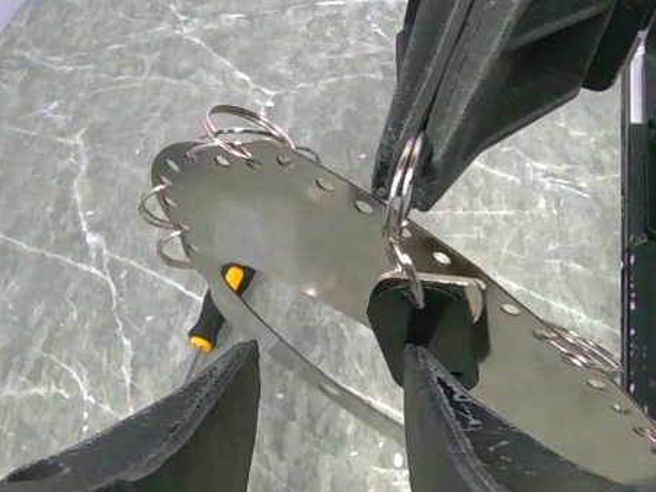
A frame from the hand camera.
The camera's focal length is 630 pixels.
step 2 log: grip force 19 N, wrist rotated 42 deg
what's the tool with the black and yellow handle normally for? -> probably turning screws
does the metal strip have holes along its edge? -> yes, a row of them
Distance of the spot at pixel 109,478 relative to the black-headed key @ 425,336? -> ~2.9 inches
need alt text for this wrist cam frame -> Black gripper fingers near a perforated metal strip with rings and a black-headed item hanging from it, over a grey marbled surface.
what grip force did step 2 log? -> Step 2 logged a grip force of 19 N.
